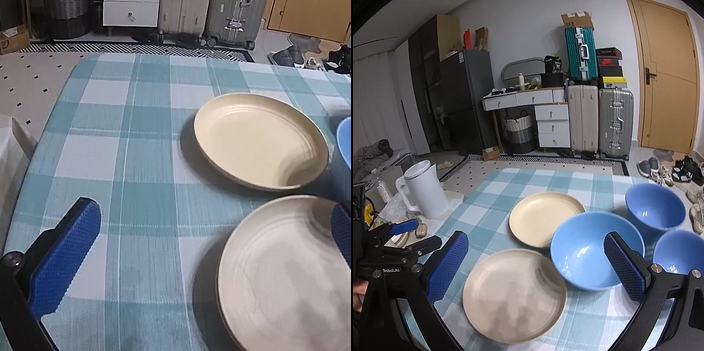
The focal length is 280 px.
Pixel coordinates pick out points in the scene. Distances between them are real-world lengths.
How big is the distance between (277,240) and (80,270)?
246mm

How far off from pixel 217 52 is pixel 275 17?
997 mm

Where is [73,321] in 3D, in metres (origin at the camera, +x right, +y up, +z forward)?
(-0.116, -0.167, 0.264)

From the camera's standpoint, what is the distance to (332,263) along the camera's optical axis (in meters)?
0.31

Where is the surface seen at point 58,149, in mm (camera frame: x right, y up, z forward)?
(-193, 36, 425)

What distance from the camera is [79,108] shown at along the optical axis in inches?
19.53

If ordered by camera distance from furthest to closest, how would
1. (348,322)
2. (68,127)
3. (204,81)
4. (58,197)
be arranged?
(204,81) > (68,127) > (58,197) > (348,322)

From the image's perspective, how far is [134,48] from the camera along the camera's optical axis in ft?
5.95

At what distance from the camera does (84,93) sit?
0.53 metres

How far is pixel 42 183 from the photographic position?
37.9 cm

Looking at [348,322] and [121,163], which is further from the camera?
[121,163]

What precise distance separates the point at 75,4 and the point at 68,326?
203.2 centimetres

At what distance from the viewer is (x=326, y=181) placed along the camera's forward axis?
0.41 metres

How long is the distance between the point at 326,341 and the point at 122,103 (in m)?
0.51

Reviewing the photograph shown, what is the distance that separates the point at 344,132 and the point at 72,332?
0.47 metres

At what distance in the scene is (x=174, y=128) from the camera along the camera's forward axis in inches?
19.04

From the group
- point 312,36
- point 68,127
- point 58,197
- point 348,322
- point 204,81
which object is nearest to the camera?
point 348,322

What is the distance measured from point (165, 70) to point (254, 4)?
1.47m

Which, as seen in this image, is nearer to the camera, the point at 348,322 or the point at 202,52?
the point at 348,322

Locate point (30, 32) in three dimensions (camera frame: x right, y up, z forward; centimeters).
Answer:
(-123.8, 107.9, 182.0)

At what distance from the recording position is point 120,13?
5.366ft

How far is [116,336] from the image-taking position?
260 mm

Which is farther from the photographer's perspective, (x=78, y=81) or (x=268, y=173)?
(x=78, y=81)
